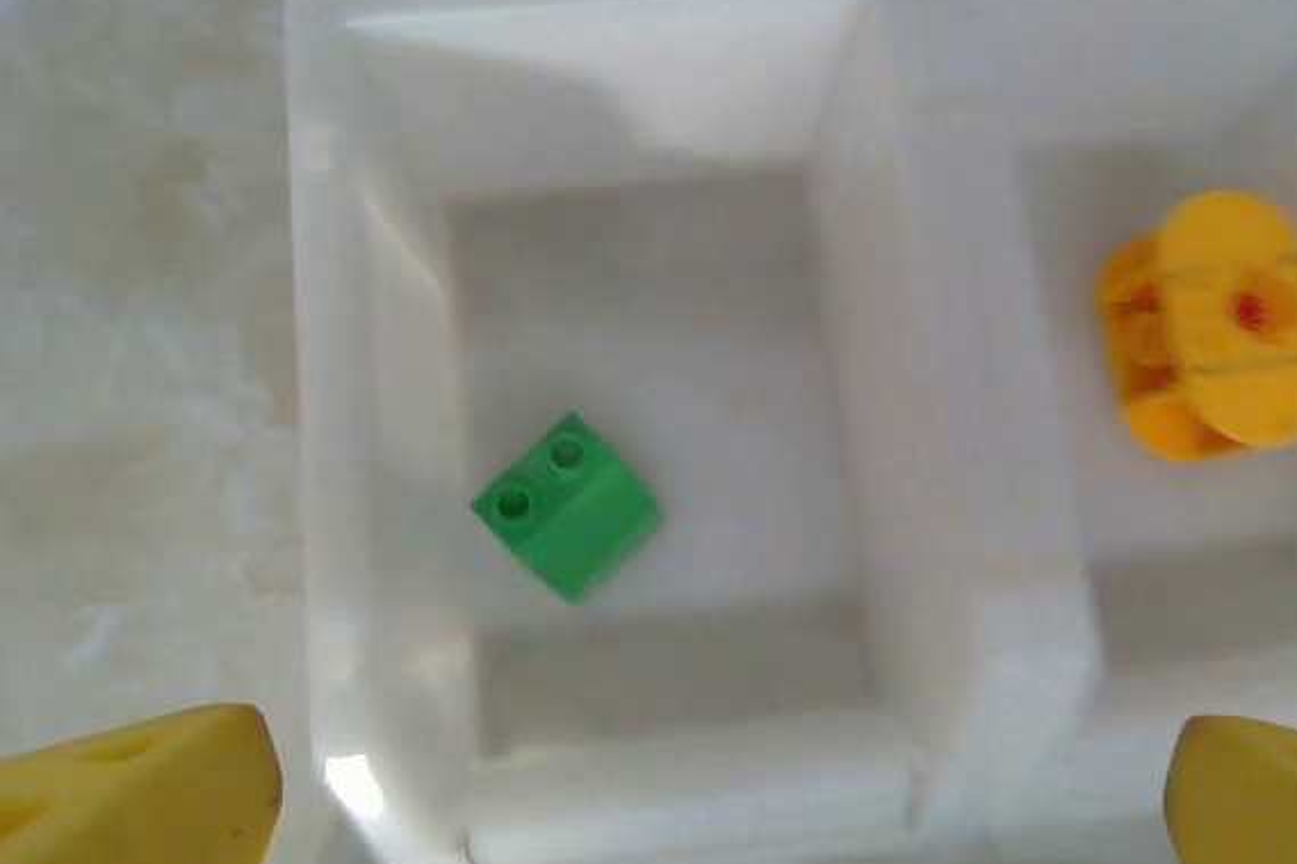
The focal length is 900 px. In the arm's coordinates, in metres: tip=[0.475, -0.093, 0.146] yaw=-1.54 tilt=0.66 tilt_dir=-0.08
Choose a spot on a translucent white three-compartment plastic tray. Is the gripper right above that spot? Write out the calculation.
Translucent white three-compartment plastic tray: at (778, 213)
Spot straight below the gripper: (671, 673)
Gap right in the picture: about 0.027 m
Gap up in the picture: about 0.121 m
Picture right, in the arm's axes = (cos(yaw), sin(yaw)) = (cos(-1.54), sin(-1.54)) = (0.031, -1.000)
Picture up, in the arm's axes = (-sin(yaw), cos(yaw)) = (1.000, 0.031)
Move = gap right * picture right + gap up * picture up = 0.027 * (0.031, -1.000) + 0.121 * (1.000, 0.031) = (0.122, -0.023) m
Target = tip + move = (0.475, -0.093) + (0.122, -0.023) = (0.597, -0.116) m
Length of the move = sqrt(0.122^2 + (-0.023)^2) = 0.124 m
Lined up (within 0.02 m)? 0.124 >= 0.02, so no
